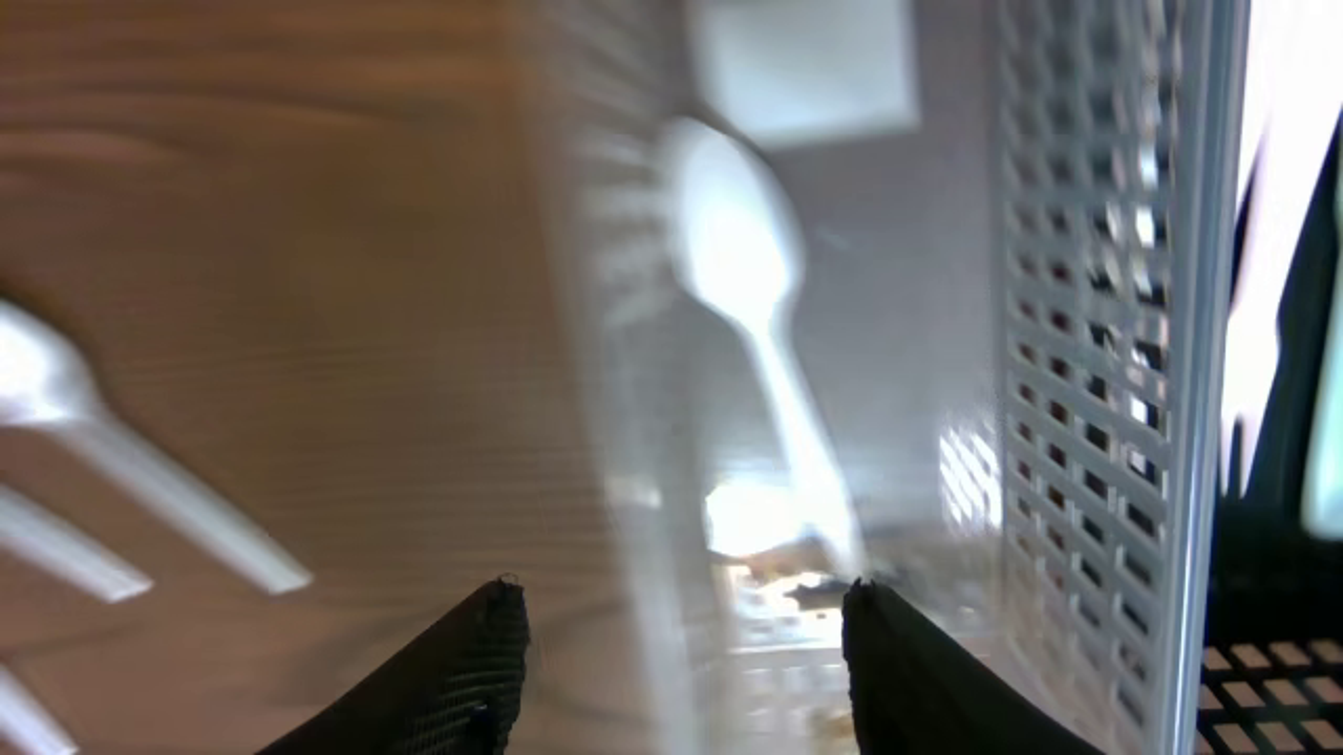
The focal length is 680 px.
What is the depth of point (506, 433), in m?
0.258
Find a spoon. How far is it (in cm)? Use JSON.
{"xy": [739, 261], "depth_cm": 23.3}
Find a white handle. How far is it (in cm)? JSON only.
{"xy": [99, 439], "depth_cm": 27.2}
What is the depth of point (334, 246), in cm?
24.4
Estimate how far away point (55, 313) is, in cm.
25.9
